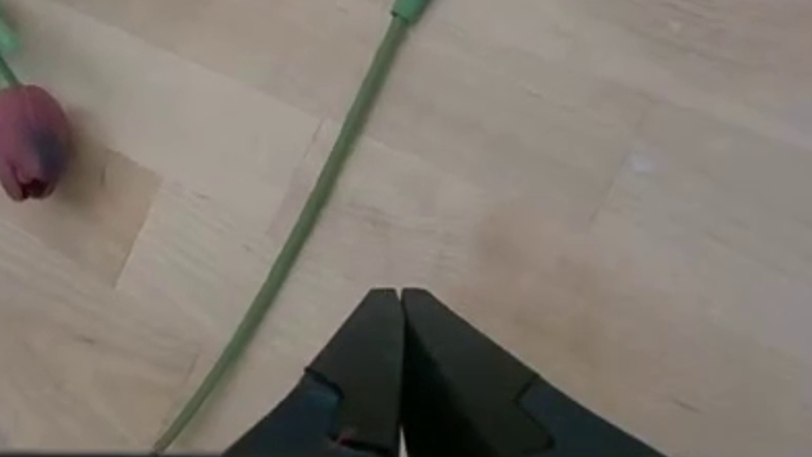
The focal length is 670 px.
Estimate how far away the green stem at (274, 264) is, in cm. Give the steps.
True size ~ 16.9 cm
Opposite edges: (179, 435), (408, 25)
Apparent size = sqrt((408 - 179)**2 + (435 - 25)**2) = 470 px
Distance from the camera = focal length * true size / apparent size = 670 * 16.9 / 470 = 24.1 cm
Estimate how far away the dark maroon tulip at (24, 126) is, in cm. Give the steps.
True size ~ 4.4 cm
Opposite edges: (13, 88), (46, 195)
Apparent size = sqrt((46 - 13)**2 + (195 - 88)**2) = 112 px
Distance from the camera = focal length * true size / apparent size = 670 * 4.4 / 112 = 26.3 cm
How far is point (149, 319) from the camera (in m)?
0.254
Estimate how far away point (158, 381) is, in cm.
24.9
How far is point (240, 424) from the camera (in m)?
0.235
